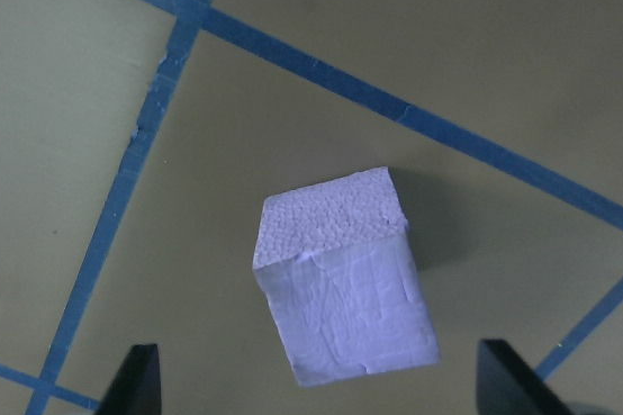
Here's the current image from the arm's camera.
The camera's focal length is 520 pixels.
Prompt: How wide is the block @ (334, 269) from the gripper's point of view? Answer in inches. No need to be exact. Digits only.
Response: 2

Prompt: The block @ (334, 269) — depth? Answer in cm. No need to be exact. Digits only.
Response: 19

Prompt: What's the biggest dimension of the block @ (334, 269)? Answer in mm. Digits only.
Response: 80

